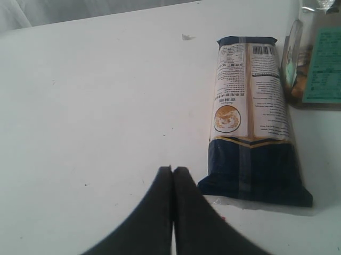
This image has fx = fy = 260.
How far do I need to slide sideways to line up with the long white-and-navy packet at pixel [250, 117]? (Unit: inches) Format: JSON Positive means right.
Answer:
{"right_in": 3.4}
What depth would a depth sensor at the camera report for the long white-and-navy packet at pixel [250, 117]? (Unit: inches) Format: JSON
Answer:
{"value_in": 11.1}
